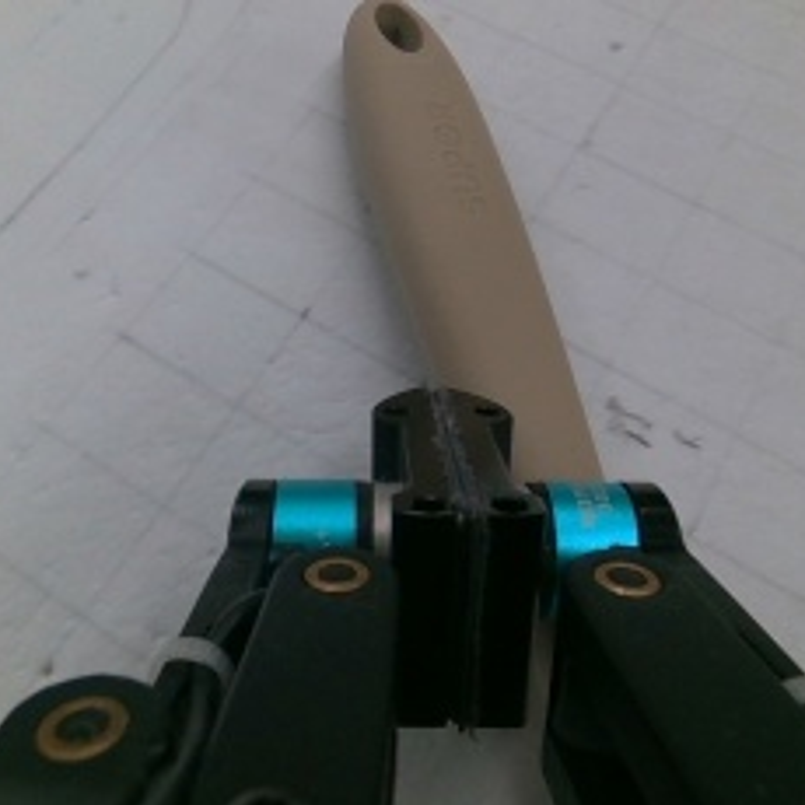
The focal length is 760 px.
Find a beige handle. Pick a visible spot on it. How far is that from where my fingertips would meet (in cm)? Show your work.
Where the fingertips would meet: pixel (425, 470), depth ~ 11.4 cm
Beige handle: pixel (435, 183), depth ~ 10.8 cm
Ahead = object depth - fingertip depth = 10.8 - 11.4 = -0.6 cm
Right of the fingertips ~ 0.1 cm
Down from the fingertips ~ -4.1 cm
Total distance = sqrt(ahead**2 + right**2 + down**2) = sqrt((-0.6)**2 + 0.1**2 + (-4.1)**2) = 4.1 cm
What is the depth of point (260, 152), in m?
0.143
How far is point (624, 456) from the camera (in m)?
0.121
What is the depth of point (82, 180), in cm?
14.1
